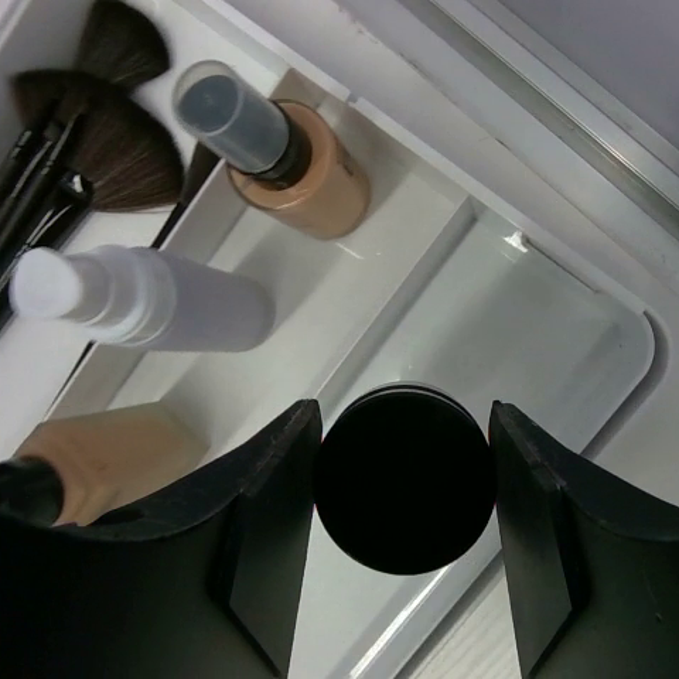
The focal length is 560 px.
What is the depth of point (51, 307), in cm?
12.6
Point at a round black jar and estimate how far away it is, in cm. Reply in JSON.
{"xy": [405, 488], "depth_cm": 13.0}
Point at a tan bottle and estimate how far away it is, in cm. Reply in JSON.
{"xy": [303, 161], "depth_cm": 16.6}
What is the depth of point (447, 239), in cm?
21.3
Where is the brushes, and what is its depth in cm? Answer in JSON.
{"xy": [77, 135], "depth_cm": 22.9}
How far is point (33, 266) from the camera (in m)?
0.127
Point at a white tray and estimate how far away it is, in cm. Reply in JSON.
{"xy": [621, 333], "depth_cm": 20.1}
